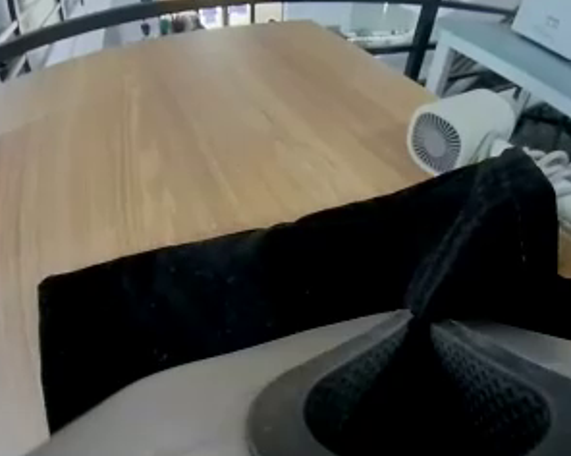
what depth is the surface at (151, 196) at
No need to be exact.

approximately 25 cm

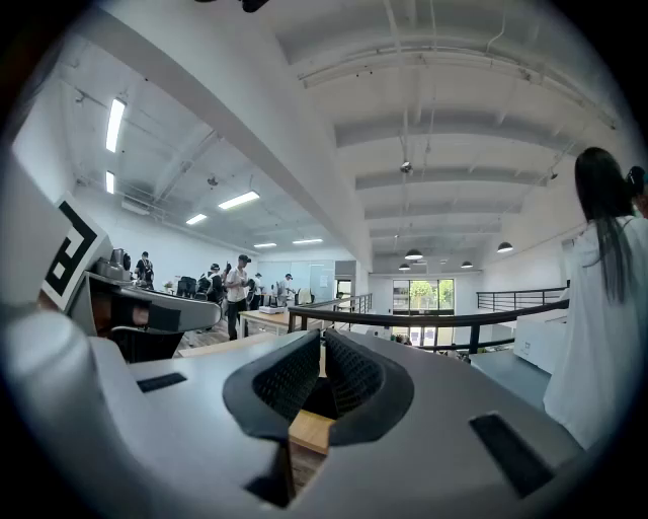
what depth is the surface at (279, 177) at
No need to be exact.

approximately 132 cm

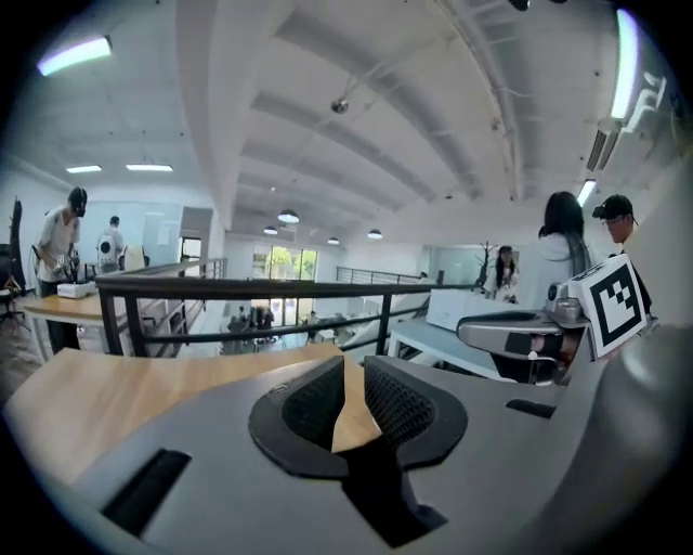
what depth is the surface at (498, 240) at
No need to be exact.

approximately 377 cm

